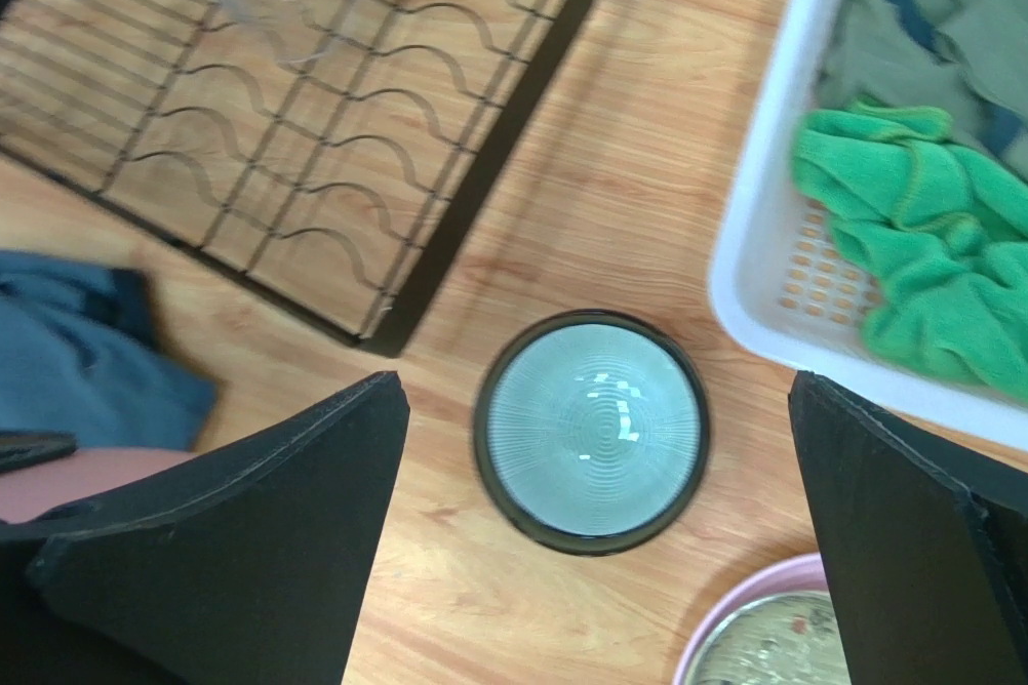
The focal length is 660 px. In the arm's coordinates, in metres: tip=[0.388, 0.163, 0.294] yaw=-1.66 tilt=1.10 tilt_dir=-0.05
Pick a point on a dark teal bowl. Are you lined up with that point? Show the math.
Dark teal bowl: at (591, 429)
Spot straight below the gripper: (634, 432)
Gap right in the picture ≈ -0.025 m
Gap up in the picture ≈ 0.003 m
Picture right, in the arm's axes = (cos(yaw), sin(yaw)) = (cos(-1.66), sin(-1.66)) = (-0.089, -0.996)
Picture up, in the arm's axes = (-sin(yaw), cos(yaw)) = (0.996, -0.089)
Move = gap right · picture right + gap up · picture up = -0.025 · (-0.089, -0.996) + 0.003 · (0.996, -0.089) = (0.005, 0.025) m
New position = tip + move = (0.388, 0.163) + (0.005, 0.025) = (0.393, 0.188) m
Distance to move = √(0.005² + 0.025²) = 0.025 m
Lined up (within 0.02 m)? 0.025 ≥ 0.02, so no
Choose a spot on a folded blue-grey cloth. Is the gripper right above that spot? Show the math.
Folded blue-grey cloth: at (58, 348)
Spot straight below the gripper: (634, 432)
Gap right in the picture ≈ -0.370 m
Gap up in the picture ≈ 0.056 m
Picture right, in the arm's axes = (cos(yaw), sin(yaw)) = (cos(-1.66), sin(-1.66)) = (-0.089, -0.996)
Picture up, in the arm's axes = (-sin(yaw), cos(yaw)) = (0.996, -0.089)
Move = gap right · picture right + gap up · picture up = -0.370 · (-0.089, -0.996) + 0.056 · (0.996, -0.089) = (0.089, 0.364) m
New position = tip + move = (0.388, 0.163) + (0.089, 0.364) = (0.477, 0.527) m
Distance to move = √(0.089² + 0.364²) = 0.375 m
Lined up (within 0.02 m)? 0.375 ≥ 0.02, so no
